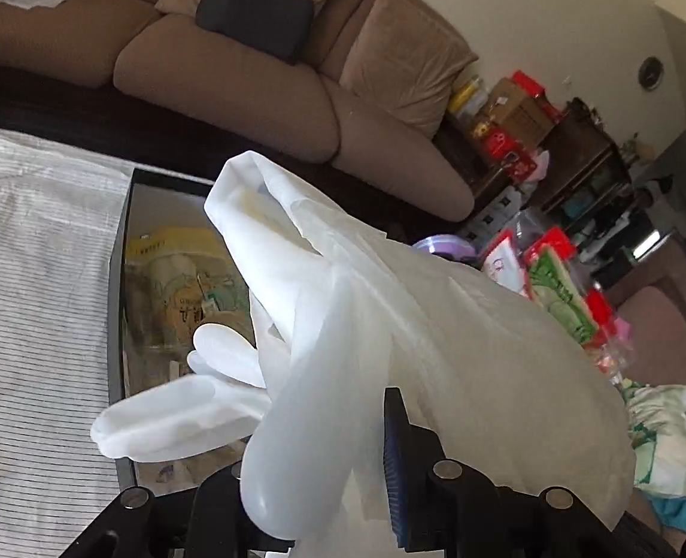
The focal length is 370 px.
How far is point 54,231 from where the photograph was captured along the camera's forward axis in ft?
0.933

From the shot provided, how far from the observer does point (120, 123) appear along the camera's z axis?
2.356 feet

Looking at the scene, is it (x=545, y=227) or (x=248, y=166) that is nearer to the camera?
(x=248, y=166)

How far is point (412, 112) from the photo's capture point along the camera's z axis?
1.398 m

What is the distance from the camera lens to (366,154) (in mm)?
1035

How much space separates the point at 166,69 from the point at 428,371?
0.882 metres

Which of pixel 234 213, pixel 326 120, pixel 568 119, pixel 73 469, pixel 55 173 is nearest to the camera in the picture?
pixel 234 213

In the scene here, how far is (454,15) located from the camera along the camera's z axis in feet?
4.581

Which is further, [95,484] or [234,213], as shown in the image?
[95,484]

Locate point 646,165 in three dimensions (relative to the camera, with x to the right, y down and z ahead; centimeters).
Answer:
(255.9, -102.2, 223.9)

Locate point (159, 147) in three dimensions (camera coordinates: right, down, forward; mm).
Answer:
(-456, -334, 802)

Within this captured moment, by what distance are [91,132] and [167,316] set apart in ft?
2.467

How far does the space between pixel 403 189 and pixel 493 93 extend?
117.9 cm

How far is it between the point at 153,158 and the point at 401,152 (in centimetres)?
74.0

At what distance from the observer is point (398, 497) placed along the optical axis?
0.070 meters

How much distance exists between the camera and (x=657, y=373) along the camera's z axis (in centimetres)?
108.0

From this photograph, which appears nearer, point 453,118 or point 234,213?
point 234,213

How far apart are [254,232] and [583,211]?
9.129ft

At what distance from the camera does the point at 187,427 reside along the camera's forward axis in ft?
0.460

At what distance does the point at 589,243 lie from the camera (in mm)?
2518

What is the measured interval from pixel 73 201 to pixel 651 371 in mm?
1813

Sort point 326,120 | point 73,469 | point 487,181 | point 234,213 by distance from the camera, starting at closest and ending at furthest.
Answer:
point 234,213 < point 73,469 < point 326,120 < point 487,181

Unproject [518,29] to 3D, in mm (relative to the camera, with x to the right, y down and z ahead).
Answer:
(922, -1361, 1485)
